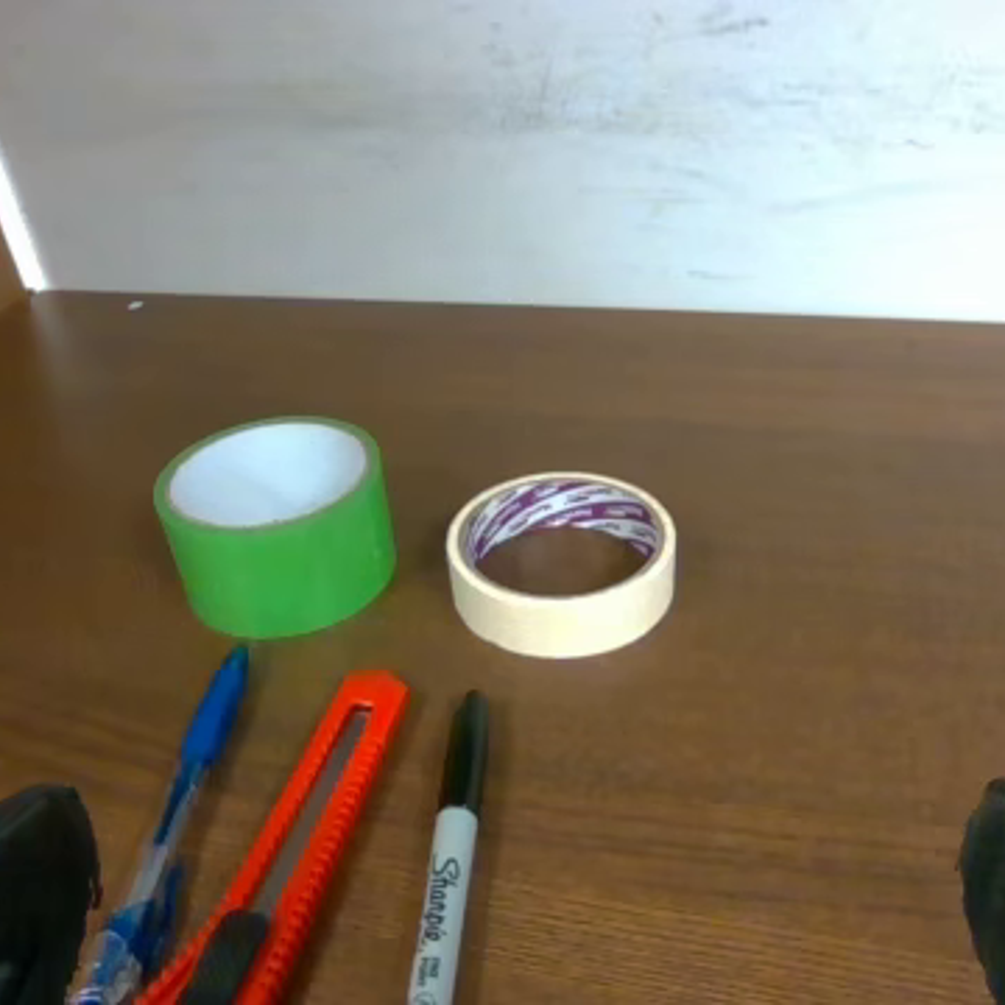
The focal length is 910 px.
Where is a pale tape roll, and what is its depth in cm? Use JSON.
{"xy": [542, 626], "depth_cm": 32.9}
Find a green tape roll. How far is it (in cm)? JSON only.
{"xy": [269, 492], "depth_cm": 39.3}
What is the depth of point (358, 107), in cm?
58.1
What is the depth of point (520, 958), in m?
0.239
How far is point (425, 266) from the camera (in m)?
0.633
